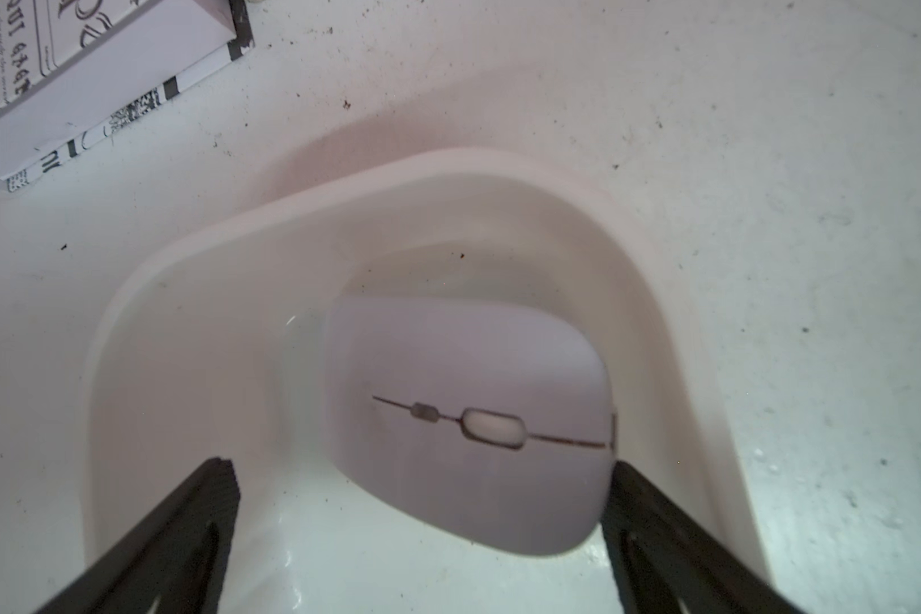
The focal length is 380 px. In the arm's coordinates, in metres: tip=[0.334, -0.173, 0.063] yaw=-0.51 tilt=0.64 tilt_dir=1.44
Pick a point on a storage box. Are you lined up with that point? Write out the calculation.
Storage box: pixel (188, 263)
Where the gripper would land if lowered straight down: (431, 481)
Offset right in the image ≈ -0.067 m
Offset up in the image ≈ 0.053 m
Image right, in the arm's axes = (cos(yaw), sin(yaw)) = (cos(-0.51), sin(-0.51)) = (0.873, -0.488)
Image up, in the arm's axes = (-sin(yaw), cos(yaw)) = (0.488, 0.873)
Move = offset right × image right + offset up × image up = -0.067 × (0.873, -0.488) + 0.053 × (0.488, 0.873) = (-0.033, 0.079) m
Target = tip + move = (0.334, -0.173) + (-0.033, 0.079) = (0.301, -0.094) m
Length of the move = √((-0.033)² + 0.079²) = 0.086 m
Lined up (within 0.02 m)? 0.086 ≥ 0.02, so no
